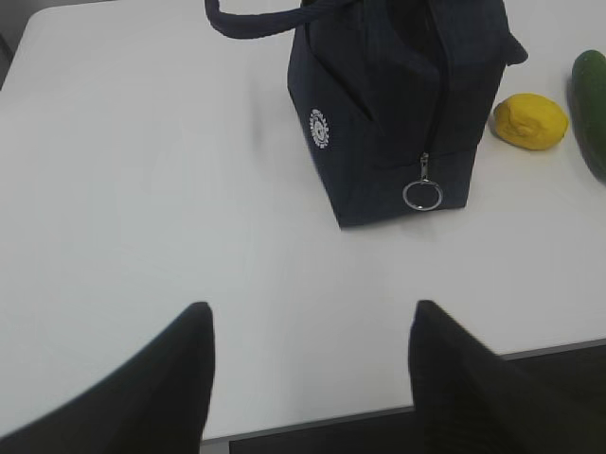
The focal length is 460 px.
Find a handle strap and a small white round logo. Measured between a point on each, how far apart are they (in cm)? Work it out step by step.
Handle strap: at (251, 26), depth ≈ 32.8 cm
Small white round logo: at (318, 125), depth ≈ 41.5 cm
Offset across the image ≈ 7.3 cm
Depth offset = 41.5 - 32.8 = 8.7 cm
Distance = √(offset across the image² + depth offset²) = √(7.3² + 8.7²) = 11.4 cm
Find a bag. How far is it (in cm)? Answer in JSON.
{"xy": [394, 79], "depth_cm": 30.7}
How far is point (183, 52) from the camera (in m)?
0.583
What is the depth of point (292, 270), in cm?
40.1
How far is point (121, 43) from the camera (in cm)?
59.4
